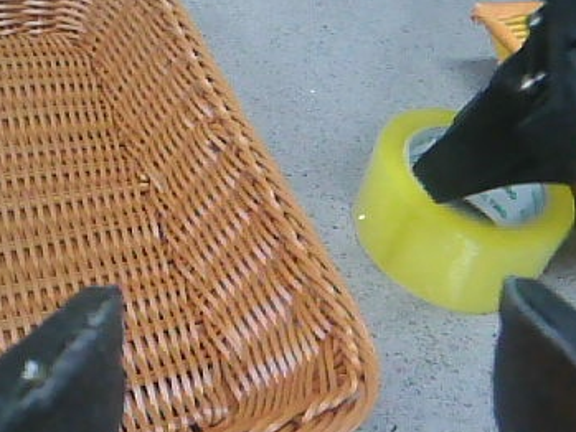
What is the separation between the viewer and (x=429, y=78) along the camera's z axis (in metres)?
0.57

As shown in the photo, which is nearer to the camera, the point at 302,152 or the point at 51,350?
the point at 51,350

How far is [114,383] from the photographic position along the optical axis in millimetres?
103

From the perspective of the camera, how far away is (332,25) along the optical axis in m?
0.58

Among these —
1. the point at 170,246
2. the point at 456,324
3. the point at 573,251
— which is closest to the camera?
the point at 170,246

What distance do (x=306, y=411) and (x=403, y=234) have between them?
0.485ft

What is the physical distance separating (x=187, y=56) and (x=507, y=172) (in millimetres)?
166

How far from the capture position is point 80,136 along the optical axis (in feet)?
1.35

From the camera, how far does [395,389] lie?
1.213 feet

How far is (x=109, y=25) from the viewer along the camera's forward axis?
450 mm

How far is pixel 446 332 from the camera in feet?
1.32

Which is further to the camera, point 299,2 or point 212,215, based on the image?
point 299,2

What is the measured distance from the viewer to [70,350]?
0.301 feet

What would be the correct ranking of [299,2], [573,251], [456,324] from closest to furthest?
[456,324] < [573,251] < [299,2]

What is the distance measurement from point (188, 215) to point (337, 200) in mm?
108

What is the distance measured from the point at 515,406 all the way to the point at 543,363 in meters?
0.01

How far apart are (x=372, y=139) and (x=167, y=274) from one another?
0.613ft

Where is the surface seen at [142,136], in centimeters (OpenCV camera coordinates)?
(-7.3, -4.0, 40.7)

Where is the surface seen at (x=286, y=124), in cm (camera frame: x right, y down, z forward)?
(-0.1, -5.5, 48.5)

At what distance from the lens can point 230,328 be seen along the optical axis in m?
0.34

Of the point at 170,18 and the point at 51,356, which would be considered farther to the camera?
the point at 170,18

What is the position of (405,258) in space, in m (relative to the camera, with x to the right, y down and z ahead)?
(0.059, 0.021, 0.407)

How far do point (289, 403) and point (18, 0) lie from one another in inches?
11.34
